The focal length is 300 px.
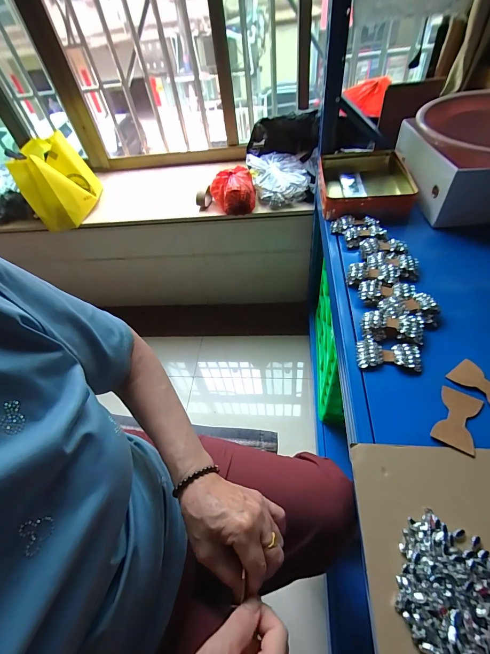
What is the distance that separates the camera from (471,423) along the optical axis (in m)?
0.38

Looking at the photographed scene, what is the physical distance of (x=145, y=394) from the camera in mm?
352

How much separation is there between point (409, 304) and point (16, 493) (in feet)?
1.74

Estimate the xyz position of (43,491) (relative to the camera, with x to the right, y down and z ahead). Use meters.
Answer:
(-0.127, 0.104, 0.188)

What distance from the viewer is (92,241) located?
1.28m

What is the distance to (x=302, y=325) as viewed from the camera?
4.453ft

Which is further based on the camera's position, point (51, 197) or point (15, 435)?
point (51, 197)

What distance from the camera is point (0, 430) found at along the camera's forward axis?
18.0 cm

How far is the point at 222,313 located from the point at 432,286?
1.04 meters

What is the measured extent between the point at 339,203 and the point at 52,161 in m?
1.14

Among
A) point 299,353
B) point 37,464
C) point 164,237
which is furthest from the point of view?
point 299,353

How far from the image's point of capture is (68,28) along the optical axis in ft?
4.15

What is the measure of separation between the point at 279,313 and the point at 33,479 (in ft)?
4.23

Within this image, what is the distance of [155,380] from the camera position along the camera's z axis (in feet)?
1.20

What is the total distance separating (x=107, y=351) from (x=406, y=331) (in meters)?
0.42

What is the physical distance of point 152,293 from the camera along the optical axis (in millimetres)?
1484

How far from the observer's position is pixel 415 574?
11.27 inches

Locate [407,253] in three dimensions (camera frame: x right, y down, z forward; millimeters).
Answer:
(315, -142, 578)

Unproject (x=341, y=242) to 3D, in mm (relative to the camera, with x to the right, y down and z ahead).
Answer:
(215, -187, 665)

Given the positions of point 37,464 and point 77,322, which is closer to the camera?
point 37,464

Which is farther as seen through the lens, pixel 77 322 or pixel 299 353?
pixel 299 353

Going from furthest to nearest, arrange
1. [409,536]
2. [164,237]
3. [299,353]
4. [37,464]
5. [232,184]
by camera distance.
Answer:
1. [299,353]
2. [164,237]
3. [232,184]
4. [409,536]
5. [37,464]

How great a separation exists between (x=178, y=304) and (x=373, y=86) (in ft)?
3.95
